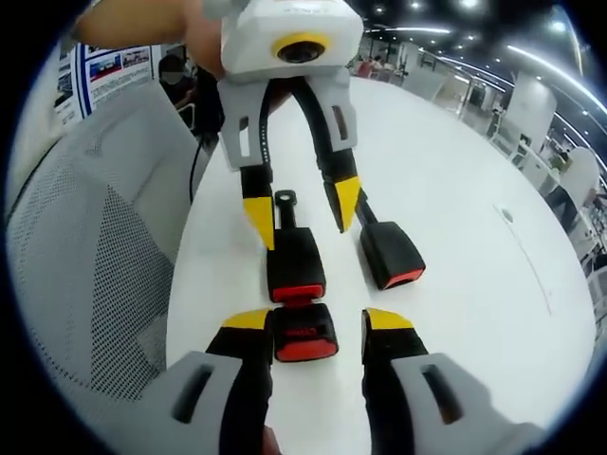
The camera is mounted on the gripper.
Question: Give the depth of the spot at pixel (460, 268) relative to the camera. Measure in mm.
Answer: That's 226 mm.

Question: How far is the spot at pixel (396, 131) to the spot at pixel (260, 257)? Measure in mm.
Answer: Around 478 mm, point to point.

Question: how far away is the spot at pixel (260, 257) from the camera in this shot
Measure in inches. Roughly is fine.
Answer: It's roughly 9 in from the lens.

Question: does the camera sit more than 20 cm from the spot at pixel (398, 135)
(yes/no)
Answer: yes

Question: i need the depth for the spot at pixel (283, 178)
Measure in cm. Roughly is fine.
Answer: 31 cm, roughly.

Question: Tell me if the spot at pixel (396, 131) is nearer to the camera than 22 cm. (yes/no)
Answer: no

